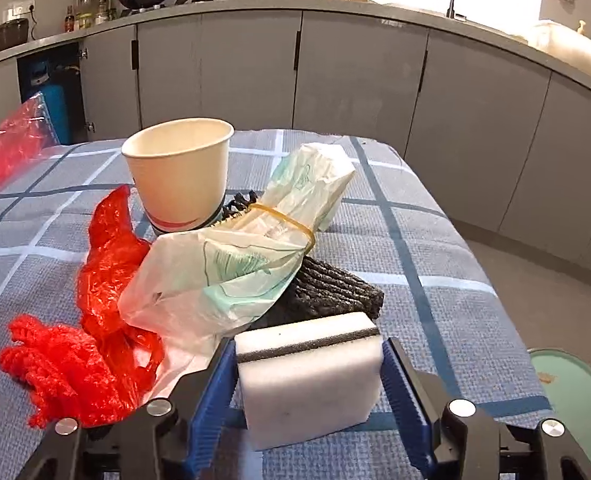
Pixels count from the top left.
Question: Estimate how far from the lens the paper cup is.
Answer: 7.1 inches

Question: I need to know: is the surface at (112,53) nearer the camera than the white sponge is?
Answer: No

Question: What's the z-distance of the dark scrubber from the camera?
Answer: 6.8 inches

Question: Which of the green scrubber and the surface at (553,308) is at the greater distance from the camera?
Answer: Not in frame

